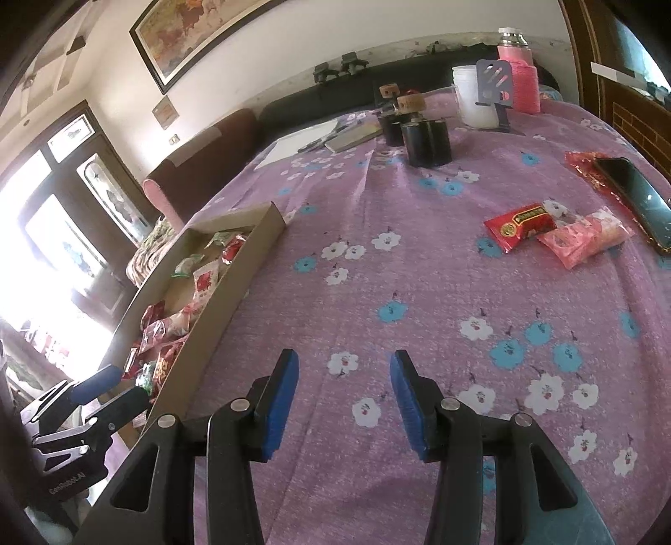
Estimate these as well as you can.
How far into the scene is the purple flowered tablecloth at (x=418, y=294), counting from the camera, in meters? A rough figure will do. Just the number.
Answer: 0.18
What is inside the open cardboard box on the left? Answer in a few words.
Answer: Small wrapped snack packets
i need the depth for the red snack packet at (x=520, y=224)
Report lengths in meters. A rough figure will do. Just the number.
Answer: 0.16
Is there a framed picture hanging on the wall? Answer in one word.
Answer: Yes
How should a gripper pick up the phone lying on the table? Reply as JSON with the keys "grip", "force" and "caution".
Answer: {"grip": "hold it by its opposite long edges", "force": "gentle but secure", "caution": "avoid pressing on the screen or dropping it"}
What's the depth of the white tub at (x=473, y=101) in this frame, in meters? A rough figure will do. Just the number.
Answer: 0.28
